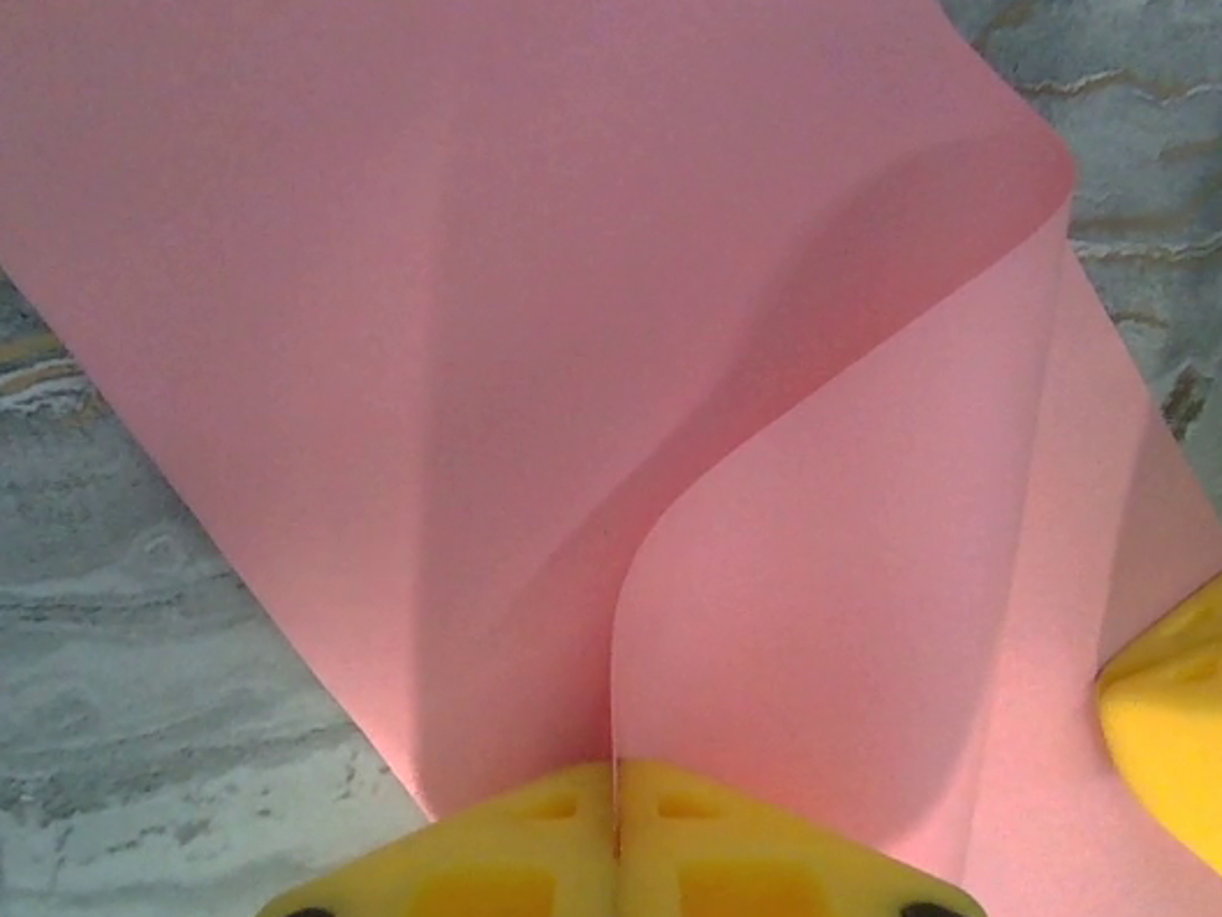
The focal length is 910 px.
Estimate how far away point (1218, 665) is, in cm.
9.6
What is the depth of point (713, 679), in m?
0.096
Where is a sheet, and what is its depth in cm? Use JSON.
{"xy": [542, 332], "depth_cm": 9.1}
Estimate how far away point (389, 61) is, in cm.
8.6
